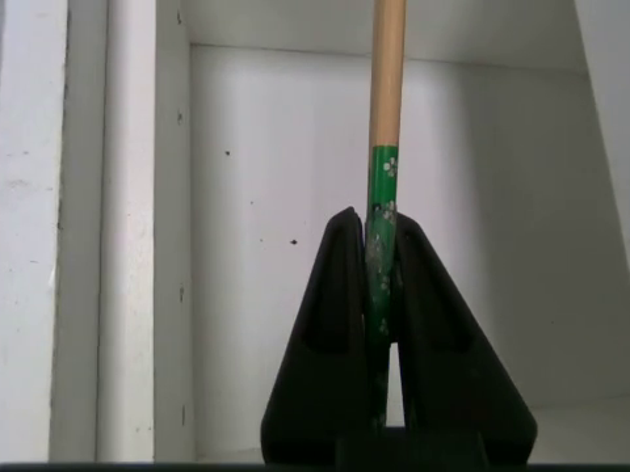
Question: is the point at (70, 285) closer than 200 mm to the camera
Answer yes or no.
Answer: Yes

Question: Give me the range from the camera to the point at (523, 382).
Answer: Roughly 306 mm from the viewpoint.

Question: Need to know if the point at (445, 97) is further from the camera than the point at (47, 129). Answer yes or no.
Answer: Yes

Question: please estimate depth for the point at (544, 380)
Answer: Around 308 mm.

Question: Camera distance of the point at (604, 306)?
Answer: 324 mm, roughly.

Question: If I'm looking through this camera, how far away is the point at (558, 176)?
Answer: It's about 338 mm away.

